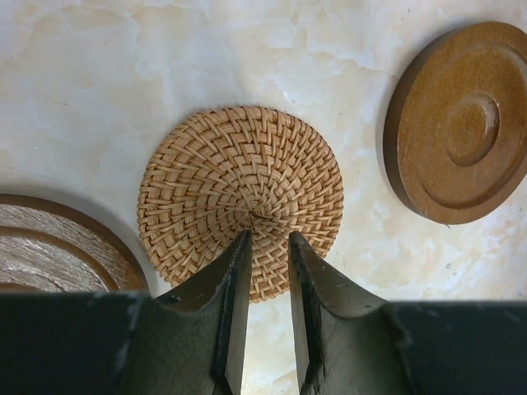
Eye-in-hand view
Input: Work out how far left or right the woven tan coaster seen at 239,169 is from the claw. Use inches.
Output: 0.5 inches left
Input: find the forward offset of the woven tan coaster seen at 239,169 from the fingertips along the gripper's axis
Use inches.
Output: 0.8 inches
